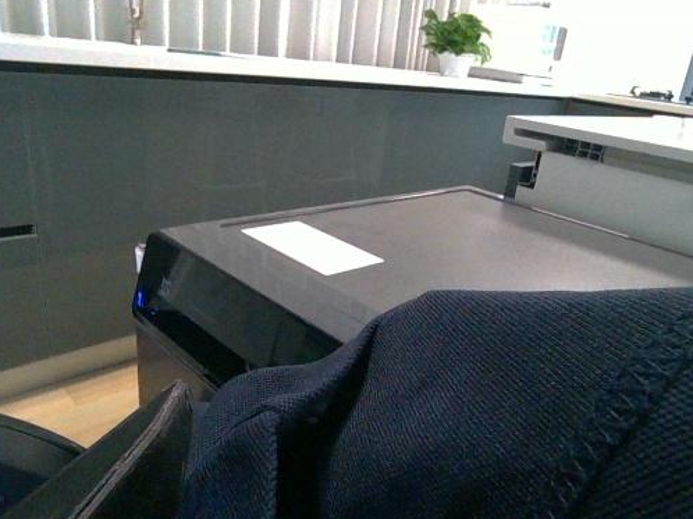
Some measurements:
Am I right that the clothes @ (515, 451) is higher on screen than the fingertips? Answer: no
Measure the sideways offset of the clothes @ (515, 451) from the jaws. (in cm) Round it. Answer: right 1 centimetre
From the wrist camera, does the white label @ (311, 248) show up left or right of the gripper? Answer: left
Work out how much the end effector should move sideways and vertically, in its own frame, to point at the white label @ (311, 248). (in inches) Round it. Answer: left 2 inches, down 7 inches
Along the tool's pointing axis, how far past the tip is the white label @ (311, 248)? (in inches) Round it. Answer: roughly 15 inches
